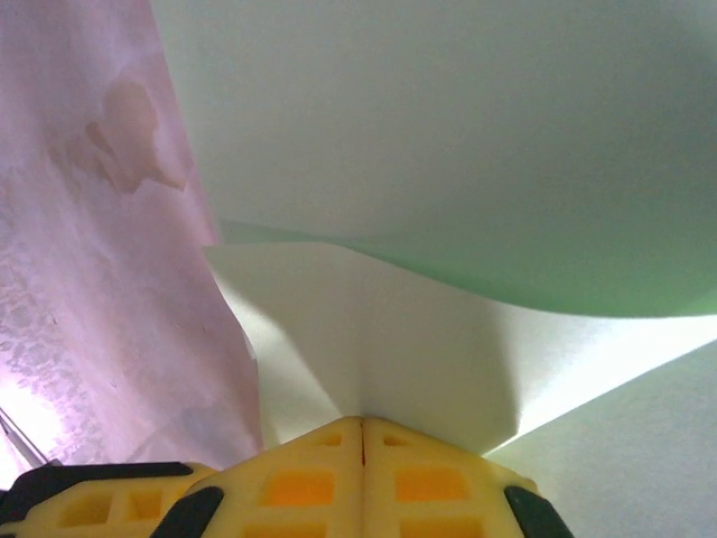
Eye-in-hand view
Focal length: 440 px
**Question:** What's the depth of the sheet at (448, 135) in this frame, in centimeters?
**Answer:** 5.9

**Question:** What's the depth of pixel (389, 108) in this frame, in centimeters?
**Answer:** 6.3

**Question:** What's the depth of pixel (359, 355) in this frame, in centimeters?
**Answer:** 8.6

**Question:** What's the depth of pixel (149, 495) in this frame, in centimeters?
**Answer:** 10.7

**Question:** What's the depth of pixel (338, 480) in this frame, in centimeters?
**Answer:** 6.6

**Question:** What's the depth of pixel (285, 186) in this frame, in centimeters?
**Answer:** 8.2

**Question:** At what distance from the camera does pixel (373, 50) appear, in centimeters?
**Answer:** 6.2

